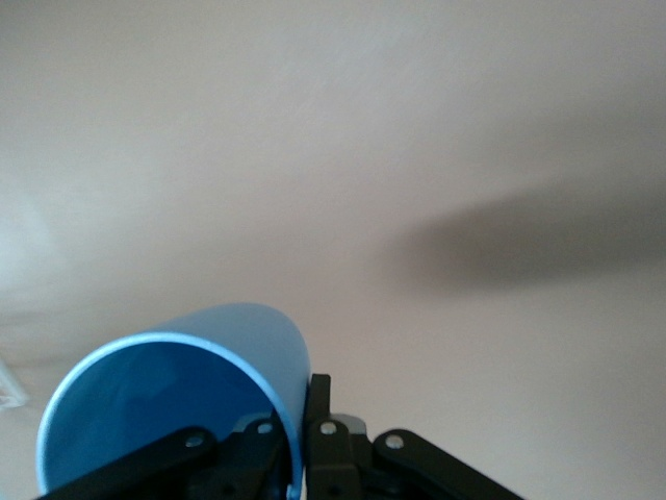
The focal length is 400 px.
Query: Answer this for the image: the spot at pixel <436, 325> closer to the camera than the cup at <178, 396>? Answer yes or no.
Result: No
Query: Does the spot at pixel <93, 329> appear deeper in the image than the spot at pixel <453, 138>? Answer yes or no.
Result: Yes
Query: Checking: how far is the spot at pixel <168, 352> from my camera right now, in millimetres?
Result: Approximately 174 mm
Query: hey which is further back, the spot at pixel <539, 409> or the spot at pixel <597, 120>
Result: The spot at pixel <539, 409>
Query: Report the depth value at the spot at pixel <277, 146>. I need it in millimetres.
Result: Approximately 375 mm
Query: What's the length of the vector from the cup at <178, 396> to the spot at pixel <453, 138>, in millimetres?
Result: Approximately 264 mm
